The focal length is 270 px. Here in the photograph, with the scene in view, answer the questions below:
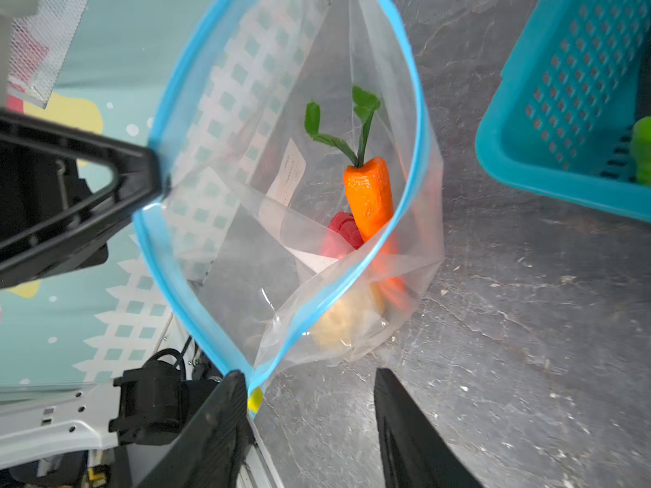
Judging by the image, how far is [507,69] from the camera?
0.576 feet

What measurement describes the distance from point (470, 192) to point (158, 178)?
0.274 m

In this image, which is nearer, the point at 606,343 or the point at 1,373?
the point at 606,343

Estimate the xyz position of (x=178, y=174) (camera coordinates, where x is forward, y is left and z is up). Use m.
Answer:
(0.104, 0.059, 0.026)

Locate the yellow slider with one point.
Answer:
(256, 398)

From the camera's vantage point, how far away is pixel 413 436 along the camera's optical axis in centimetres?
6.9

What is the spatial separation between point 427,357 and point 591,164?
7.69 inches

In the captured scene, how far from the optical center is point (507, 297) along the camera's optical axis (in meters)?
0.237

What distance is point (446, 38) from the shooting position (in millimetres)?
341

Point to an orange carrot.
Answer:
[368, 197]

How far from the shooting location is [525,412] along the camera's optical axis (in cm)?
21.3

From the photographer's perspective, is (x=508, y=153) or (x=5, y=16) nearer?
(x=5, y=16)

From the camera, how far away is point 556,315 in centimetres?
21.5

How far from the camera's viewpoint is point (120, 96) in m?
0.461

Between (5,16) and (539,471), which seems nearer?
(5,16)

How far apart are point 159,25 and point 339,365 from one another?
1.982 ft

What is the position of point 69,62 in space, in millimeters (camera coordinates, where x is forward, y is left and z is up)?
(406, 413, 274)

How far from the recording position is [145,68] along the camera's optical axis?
1.537 feet

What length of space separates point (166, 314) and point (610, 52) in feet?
2.650
